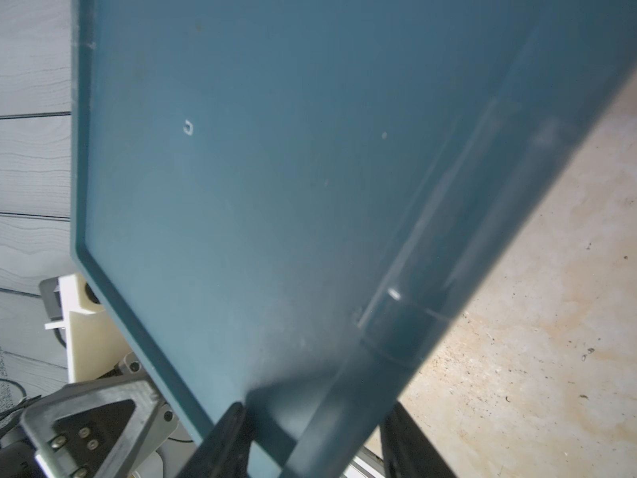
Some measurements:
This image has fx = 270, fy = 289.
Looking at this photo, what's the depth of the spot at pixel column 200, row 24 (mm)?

85 millimetres.

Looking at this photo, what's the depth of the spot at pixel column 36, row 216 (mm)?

480 millimetres.

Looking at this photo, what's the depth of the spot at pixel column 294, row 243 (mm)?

72 millimetres.

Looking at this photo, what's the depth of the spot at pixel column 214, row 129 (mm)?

86 millimetres.

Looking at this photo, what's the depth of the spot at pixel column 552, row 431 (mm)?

221 millimetres.

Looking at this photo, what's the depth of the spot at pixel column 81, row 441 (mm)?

145 millimetres.

